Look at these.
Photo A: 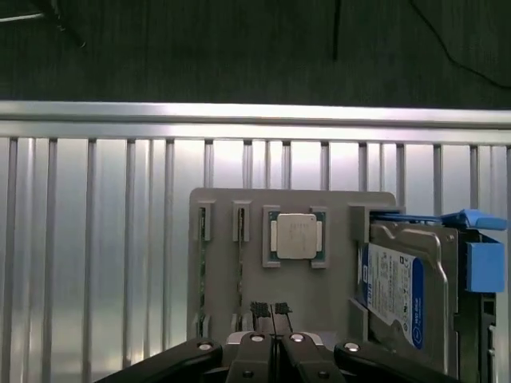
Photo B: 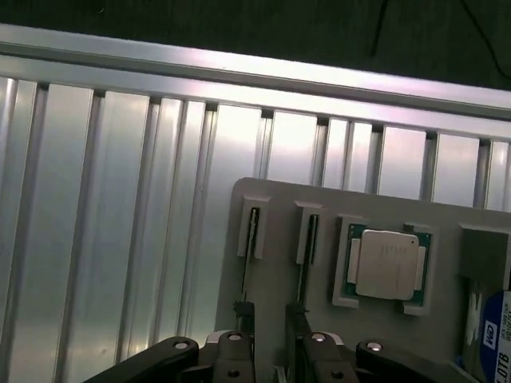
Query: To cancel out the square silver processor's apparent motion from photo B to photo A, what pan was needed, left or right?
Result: left
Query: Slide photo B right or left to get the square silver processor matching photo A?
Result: left
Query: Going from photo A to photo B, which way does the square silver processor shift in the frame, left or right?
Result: right
